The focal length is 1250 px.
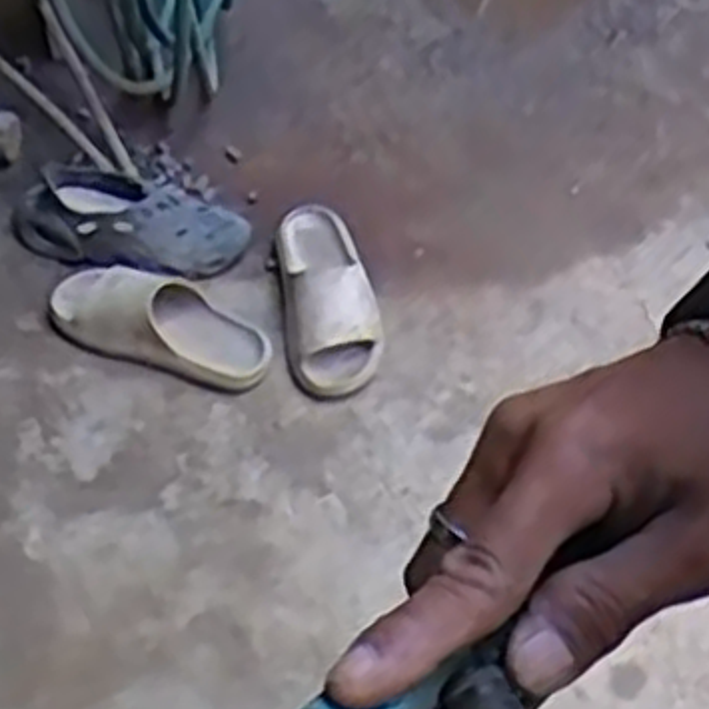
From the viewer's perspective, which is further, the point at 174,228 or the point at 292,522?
the point at 174,228

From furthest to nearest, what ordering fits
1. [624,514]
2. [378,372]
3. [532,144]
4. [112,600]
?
[532,144], [378,372], [112,600], [624,514]

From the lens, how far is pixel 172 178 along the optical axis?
1896mm

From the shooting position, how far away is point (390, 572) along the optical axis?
1.422 m

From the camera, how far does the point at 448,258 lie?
180.7 cm

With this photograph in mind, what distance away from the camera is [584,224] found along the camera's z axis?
6.122 ft

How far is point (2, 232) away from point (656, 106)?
1034 millimetres

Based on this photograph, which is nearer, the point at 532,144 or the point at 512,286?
the point at 512,286

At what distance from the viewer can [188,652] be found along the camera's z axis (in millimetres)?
1371

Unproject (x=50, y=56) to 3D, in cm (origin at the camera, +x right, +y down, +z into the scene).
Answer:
(-48.4, -47.3, 203.2)

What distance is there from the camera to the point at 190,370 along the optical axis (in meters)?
1.623

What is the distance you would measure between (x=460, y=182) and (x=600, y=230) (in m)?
0.223

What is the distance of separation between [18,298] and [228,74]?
581 mm

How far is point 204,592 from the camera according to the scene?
143.7 cm

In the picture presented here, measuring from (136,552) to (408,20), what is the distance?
3.814 feet

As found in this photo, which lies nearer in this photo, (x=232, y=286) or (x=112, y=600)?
(x=112, y=600)

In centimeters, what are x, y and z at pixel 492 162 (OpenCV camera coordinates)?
(21.2, -29.3, 194.3)

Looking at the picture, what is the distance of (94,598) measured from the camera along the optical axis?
1.421 meters

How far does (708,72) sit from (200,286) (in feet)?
3.129

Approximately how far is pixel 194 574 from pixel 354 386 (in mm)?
342

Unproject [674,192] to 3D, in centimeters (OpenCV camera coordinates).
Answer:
(48.1, -24.2, 189.9)

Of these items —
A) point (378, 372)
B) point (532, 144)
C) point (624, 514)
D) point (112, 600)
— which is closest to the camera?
point (624, 514)

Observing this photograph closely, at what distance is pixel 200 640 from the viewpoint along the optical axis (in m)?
1.387
